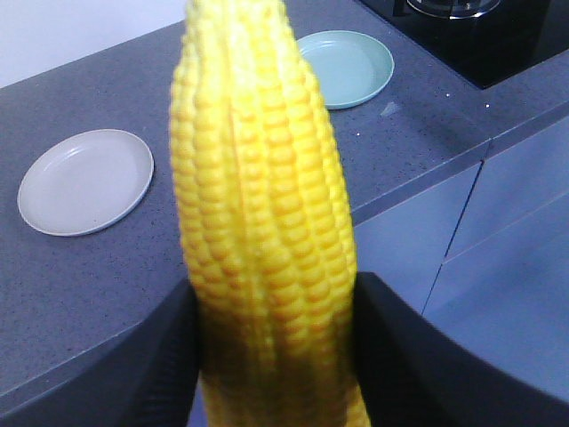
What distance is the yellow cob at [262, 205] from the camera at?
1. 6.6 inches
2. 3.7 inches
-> 2
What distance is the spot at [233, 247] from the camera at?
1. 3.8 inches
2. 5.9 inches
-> 1
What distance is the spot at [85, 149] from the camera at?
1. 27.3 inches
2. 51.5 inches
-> 1
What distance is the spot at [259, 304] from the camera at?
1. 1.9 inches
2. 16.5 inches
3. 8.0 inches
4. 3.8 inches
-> 4
